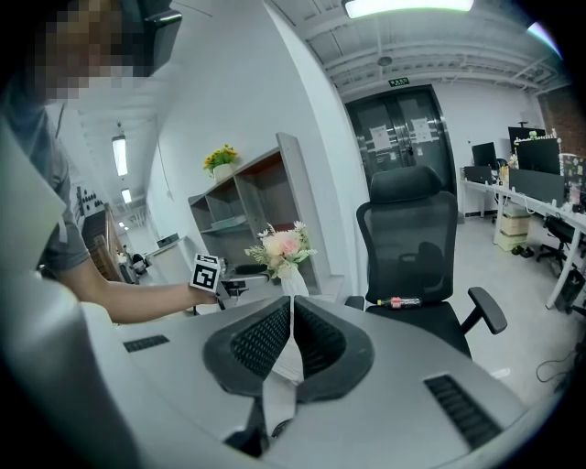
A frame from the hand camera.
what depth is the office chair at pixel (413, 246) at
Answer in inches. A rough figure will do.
Somewhere near 20 in.
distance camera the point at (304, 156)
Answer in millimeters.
It's roughly 433 mm from the lens.
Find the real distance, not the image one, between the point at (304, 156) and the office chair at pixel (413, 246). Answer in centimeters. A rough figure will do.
The distance is about 60 cm.
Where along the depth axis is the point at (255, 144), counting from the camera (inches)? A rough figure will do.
20 in or so.
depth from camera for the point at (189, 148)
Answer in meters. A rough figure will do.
It's about 0.77 m away.
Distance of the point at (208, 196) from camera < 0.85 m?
yes
